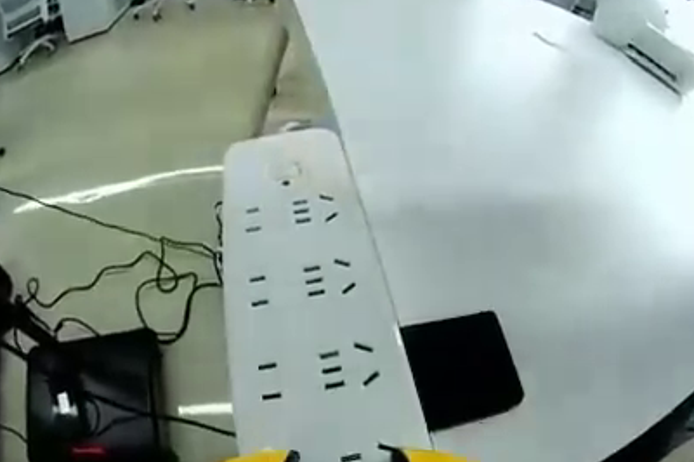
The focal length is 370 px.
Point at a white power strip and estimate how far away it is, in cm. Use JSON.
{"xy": [320, 374], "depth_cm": 14.0}
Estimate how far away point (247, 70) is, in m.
1.718
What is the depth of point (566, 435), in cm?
14.4
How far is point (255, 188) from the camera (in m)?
0.194
